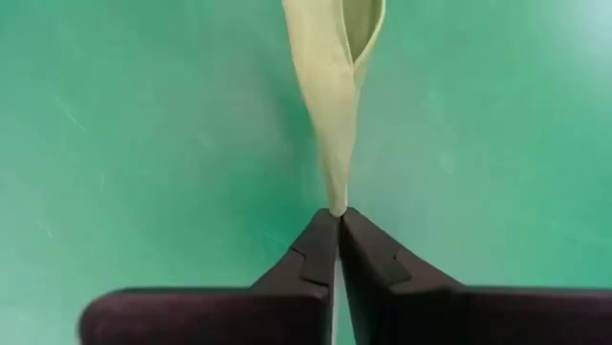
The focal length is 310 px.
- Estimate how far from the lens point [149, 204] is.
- 4.7 inches
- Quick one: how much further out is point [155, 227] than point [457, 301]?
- 3.2 inches
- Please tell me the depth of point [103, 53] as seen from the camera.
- 4.6 inches
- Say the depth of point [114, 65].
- 4.6 inches
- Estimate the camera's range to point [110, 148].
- 4.7 inches
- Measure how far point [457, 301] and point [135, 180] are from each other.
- 4.6 inches
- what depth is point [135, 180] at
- 4.7 inches
